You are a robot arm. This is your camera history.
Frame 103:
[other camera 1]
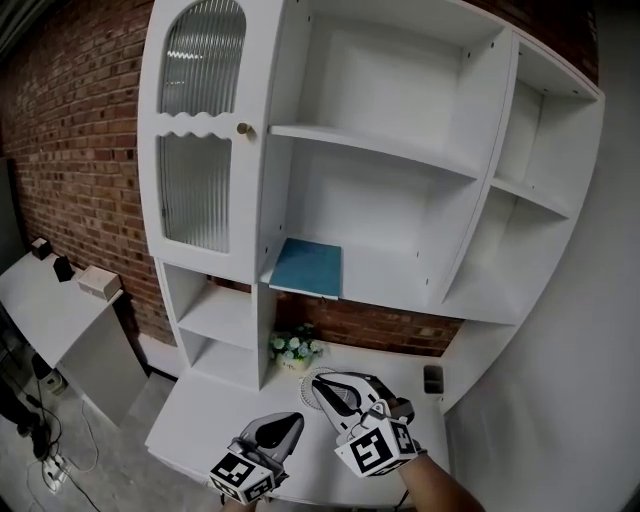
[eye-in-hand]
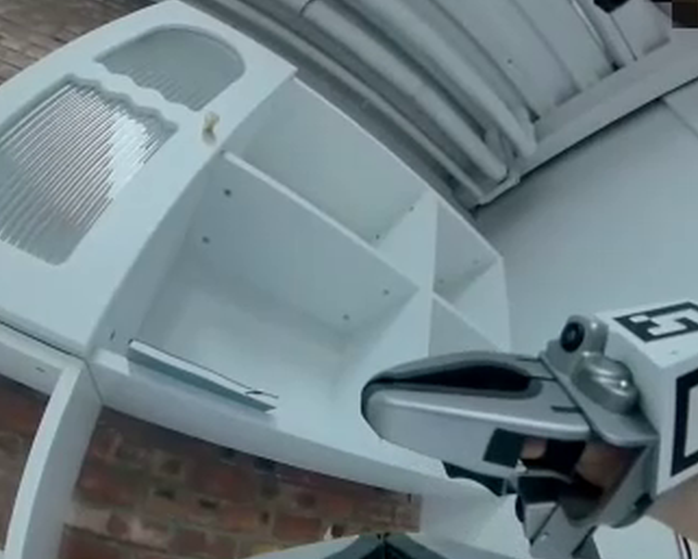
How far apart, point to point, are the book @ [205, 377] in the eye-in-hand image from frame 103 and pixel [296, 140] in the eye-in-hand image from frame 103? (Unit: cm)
roughly 61cm

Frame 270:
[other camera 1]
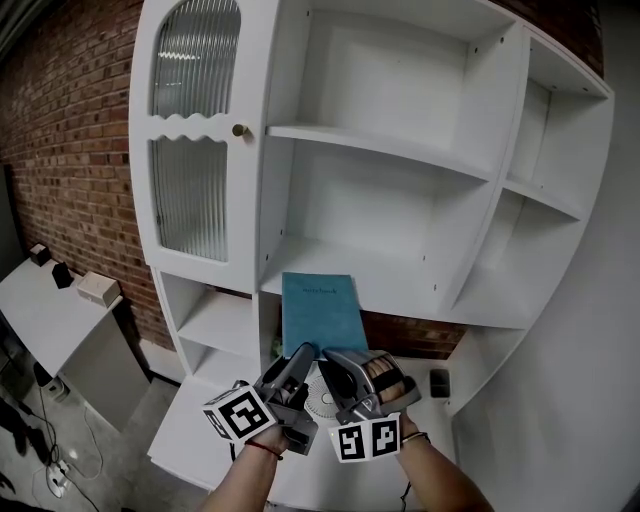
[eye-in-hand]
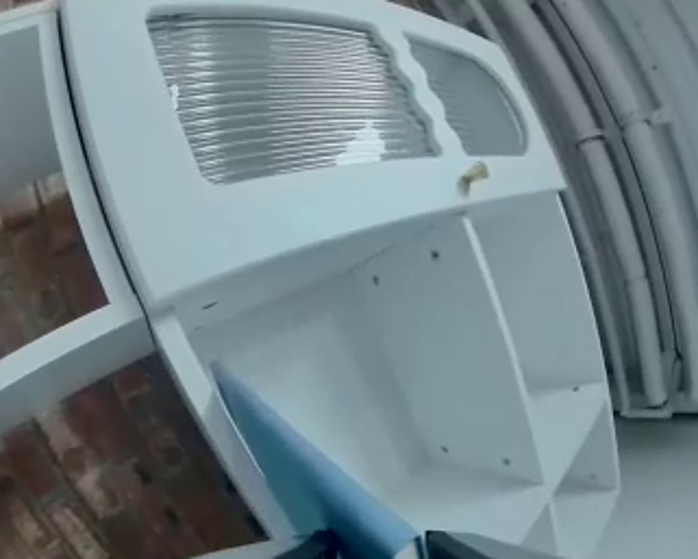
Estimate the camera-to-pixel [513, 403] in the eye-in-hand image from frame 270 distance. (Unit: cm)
It's 36cm away.

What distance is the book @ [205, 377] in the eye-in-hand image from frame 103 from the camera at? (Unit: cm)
Depth: 28cm.

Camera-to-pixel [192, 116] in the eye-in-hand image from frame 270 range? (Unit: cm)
Pixel [192, 116] in the eye-in-hand image from frame 270 sits about 22cm away.

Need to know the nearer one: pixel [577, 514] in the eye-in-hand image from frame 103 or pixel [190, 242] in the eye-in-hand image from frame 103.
The closer one is pixel [577, 514] in the eye-in-hand image from frame 103.

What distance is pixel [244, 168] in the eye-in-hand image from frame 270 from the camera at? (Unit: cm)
The depth is 23cm.

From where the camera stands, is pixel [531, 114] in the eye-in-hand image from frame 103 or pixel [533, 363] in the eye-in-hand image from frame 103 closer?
The closer one is pixel [533, 363] in the eye-in-hand image from frame 103.

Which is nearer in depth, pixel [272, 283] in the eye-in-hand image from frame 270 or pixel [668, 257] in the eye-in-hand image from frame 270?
Pixel [272, 283] in the eye-in-hand image from frame 270 is nearer the lens.

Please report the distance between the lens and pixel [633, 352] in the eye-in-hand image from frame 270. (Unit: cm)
Its depth is about 94cm.

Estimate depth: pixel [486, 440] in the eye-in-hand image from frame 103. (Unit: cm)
Estimated at 12cm.

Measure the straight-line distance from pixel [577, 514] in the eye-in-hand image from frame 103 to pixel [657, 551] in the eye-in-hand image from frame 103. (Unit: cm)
Just about 68cm.

